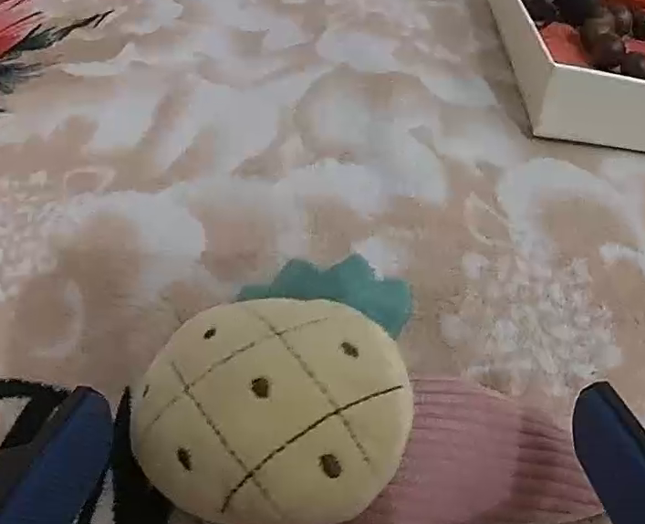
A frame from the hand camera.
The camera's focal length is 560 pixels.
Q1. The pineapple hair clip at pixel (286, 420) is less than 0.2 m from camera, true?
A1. yes

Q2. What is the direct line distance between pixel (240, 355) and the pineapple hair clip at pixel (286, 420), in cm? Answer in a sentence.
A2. The real-world distance between pixel (240, 355) and the pineapple hair clip at pixel (286, 420) is approximately 1.7 cm.

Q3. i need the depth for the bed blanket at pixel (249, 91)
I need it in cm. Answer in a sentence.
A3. From where the picture was taken, the bed blanket at pixel (249, 91) is about 24.2 cm away.

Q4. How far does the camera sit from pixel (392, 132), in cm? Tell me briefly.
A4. From the lens, pixel (392, 132) is about 22.0 cm away.

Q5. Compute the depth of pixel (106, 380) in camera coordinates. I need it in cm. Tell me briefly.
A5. The distance from the camera to pixel (106, 380) is 14.9 cm.

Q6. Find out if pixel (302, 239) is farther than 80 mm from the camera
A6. yes

